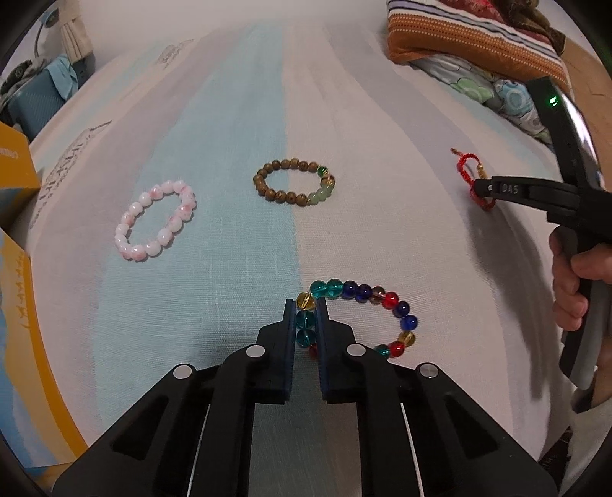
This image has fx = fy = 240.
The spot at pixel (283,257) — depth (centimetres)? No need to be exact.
15 cm.
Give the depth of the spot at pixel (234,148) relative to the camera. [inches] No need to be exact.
8 in.
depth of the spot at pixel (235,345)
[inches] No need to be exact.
5 in.
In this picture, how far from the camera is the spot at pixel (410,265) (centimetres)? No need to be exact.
15 cm.
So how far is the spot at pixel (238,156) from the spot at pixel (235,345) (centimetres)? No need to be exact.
16 cm.
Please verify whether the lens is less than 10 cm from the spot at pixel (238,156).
No.
